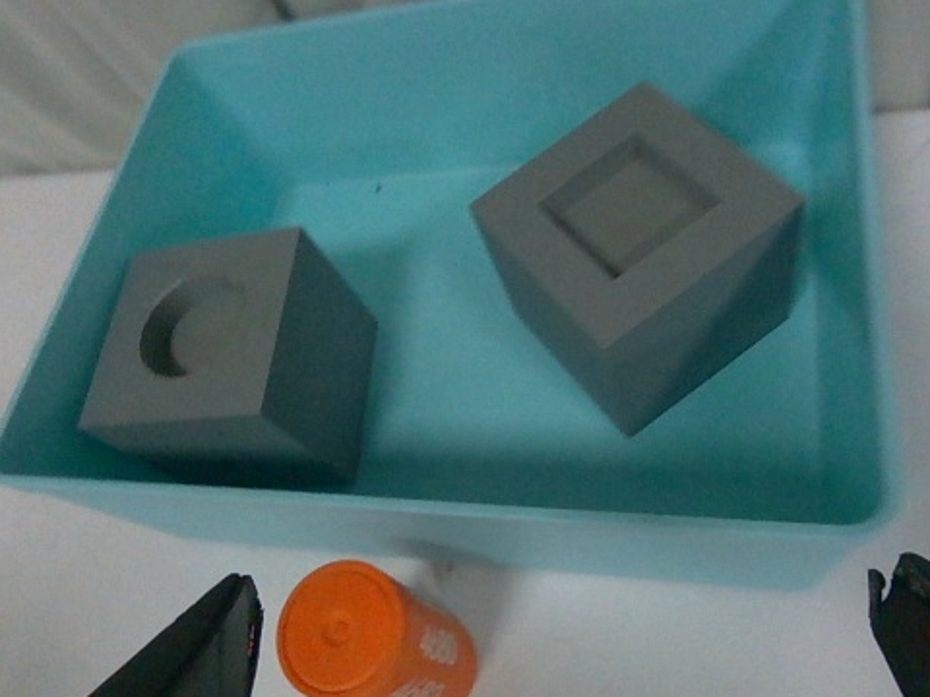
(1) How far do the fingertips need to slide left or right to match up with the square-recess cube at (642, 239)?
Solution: right by 55 mm
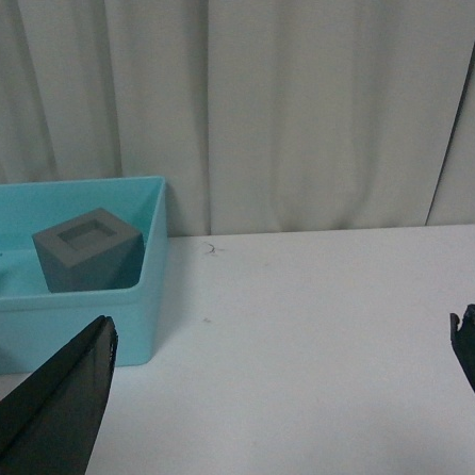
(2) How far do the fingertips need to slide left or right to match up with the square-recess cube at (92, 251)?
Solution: left by 158 mm
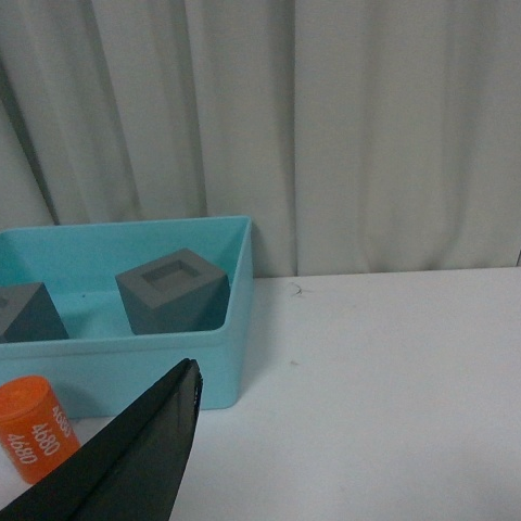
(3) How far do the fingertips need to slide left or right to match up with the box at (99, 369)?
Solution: left by 202 mm
